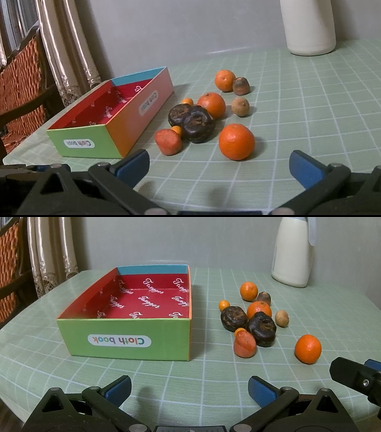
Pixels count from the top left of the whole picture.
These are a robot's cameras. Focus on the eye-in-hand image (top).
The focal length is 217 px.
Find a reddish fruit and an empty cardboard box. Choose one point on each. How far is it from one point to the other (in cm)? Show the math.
Reddish fruit: at (167, 141), depth ≈ 26.5 cm
Empty cardboard box: at (115, 132), depth ≈ 27.1 cm
Offset in the image plane ≈ 7.8 cm
Depth offset = 27.1 - 26.5 = 0.6 cm
Straight-line distance = √(offset in the image plane² + depth offset²) = √(7.8² + 0.6²) = 7.8 cm
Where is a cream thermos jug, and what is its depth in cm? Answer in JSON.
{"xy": [308, 2], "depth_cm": 41.5}
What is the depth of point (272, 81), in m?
0.403
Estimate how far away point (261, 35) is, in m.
0.618
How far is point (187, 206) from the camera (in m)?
0.178
